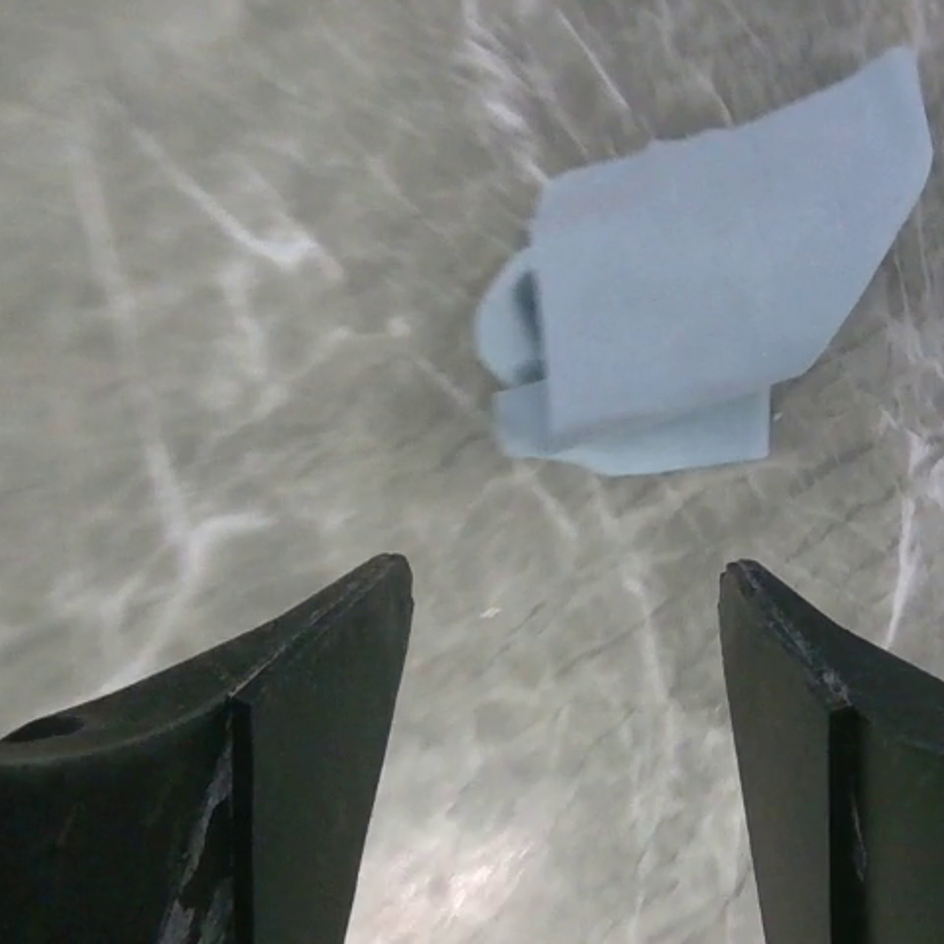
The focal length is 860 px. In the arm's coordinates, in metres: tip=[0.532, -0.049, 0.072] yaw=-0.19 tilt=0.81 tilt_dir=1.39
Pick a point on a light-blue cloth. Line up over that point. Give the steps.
Light-blue cloth: pixel (677, 294)
Going straight down, the gripper lands at: (576, 533)
Gap right in the image ≈ 0.021 m
Gap up in the image ≈ 0.053 m
Image right, in the arm's axes = (cos(yaw), sin(yaw)) = (cos(-0.19), sin(-0.19)) = (0.982, -0.189)
Image up, in the arm's axes = (-sin(yaw), cos(yaw)) = (0.189, 0.982)
Move = gap right · image right + gap up · image up = 0.021 · (0.982, -0.189) + 0.053 · (0.189, 0.982) = (0.031, 0.048) m
New position = tip + move = (0.532, -0.049) + (0.031, 0.048) = (0.563, -0.001) m
Length of the move = √(0.031² + 0.048²) = 0.057 m
Already lined up (within 0.02 m)? 0.057 ≥ 0.02, so no
